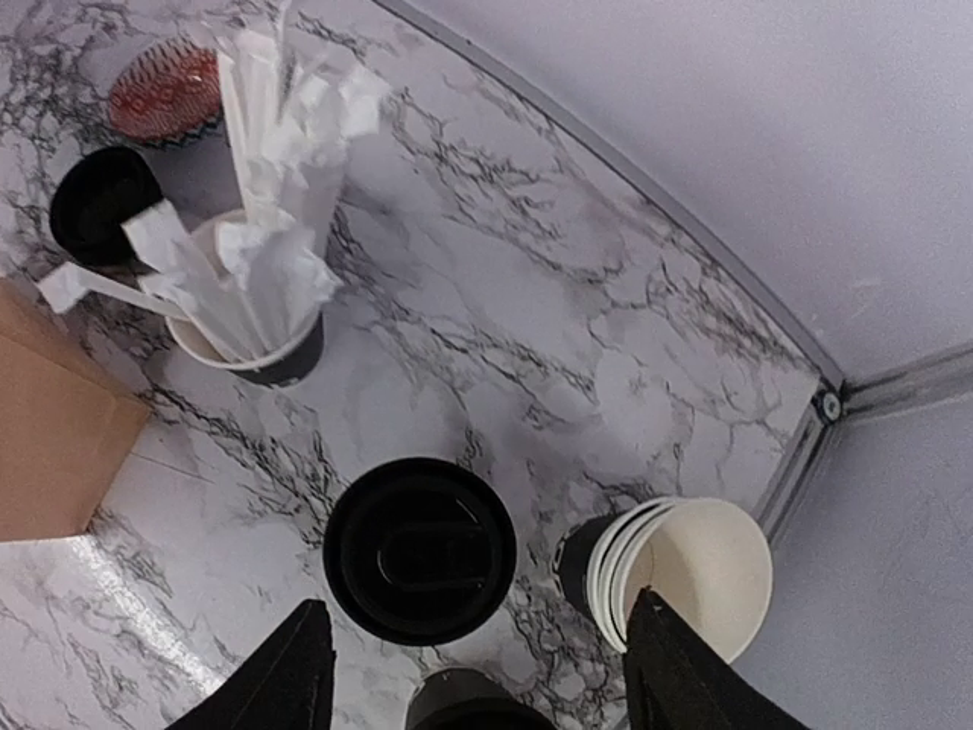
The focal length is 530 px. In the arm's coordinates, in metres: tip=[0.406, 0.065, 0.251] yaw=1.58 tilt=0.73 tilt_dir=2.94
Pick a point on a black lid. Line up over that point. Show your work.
Black lid: pixel (420, 543)
Spot straight below the gripper: (422, 557)
Gap right in the picture ≈ 0.000 m
Gap up in the picture ≈ 0.006 m
Picture right, in the arm's axes = (cos(yaw), sin(yaw)) = (cos(1.58), sin(1.58)) = (-0.009, 1.000)
Picture up, in the arm's axes = (-sin(yaw), cos(yaw)) = (-1.000, -0.009)
Move = gap right · picture right + gap up · picture up = 0.000 · (-0.009, 1.000) + 0.006 · (-1.000, -0.009) = (-0.006, 0.000) m
New position = tip + move = (0.406, 0.065) + (-0.006, 0.000) = (0.400, 0.065) m
Distance to move = √((-0.006)² + 0.000²) = 0.006 m
Lined up already (within 0.02 m)? 0.006 < 0.02, so yes
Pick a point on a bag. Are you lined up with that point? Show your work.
Bag: pixel (72, 422)
Spot straight below the gripper: (422, 557)
Gap right in the picture ≈ -0.186 m
Gap up in the picture ≈ 0.054 m
Picture right, in the arm's axes = (cos(yaw), sin(yaw)) = (cos(1.58), sin(1.58)) = (-0.009, 1.000)
Picture up, in the arm's axes = (-sin(yaw), cos(yaw)) = (-1.000, -0.009)
Move = gap right · picture right + gap up · picture up = -0.186 · (-0.009, 1.000) + 0.054 · (-1.000, -0.009) = (-0.052, -0.186) m
New position = tip + move = (0.406, 0.065) + (-0.052, -0.186) = (0.354, -0.121) m
Distance to move = √((-0.052)² + (-0.186)²) = 0.193 m
Lined up (within 0.02 m)? 0.193 ≥ 0.02, so no
